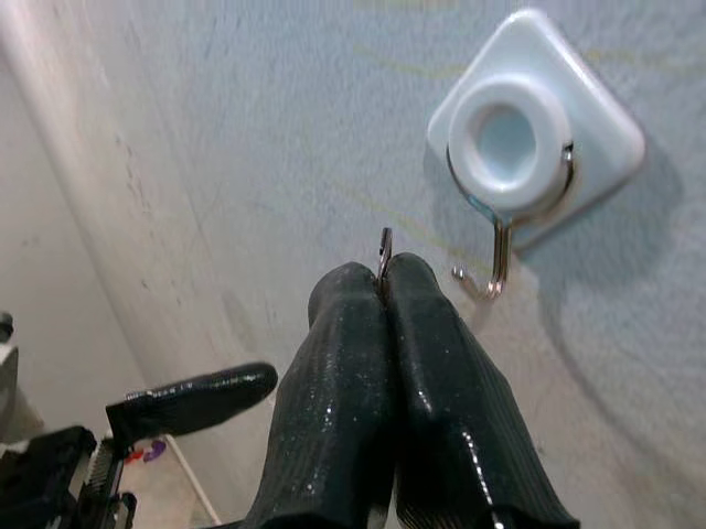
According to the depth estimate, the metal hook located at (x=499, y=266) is 14.4 cm from the camera.
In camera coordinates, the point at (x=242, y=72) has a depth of 23.4 cm.
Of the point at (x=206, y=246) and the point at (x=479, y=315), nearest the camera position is the point at (x=479, y=315).
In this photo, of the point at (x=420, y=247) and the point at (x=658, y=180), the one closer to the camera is the point at (x=658, y=180).
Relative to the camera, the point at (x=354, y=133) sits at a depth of 18.1 cm.
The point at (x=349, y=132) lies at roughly 18.4 cm from the camera.
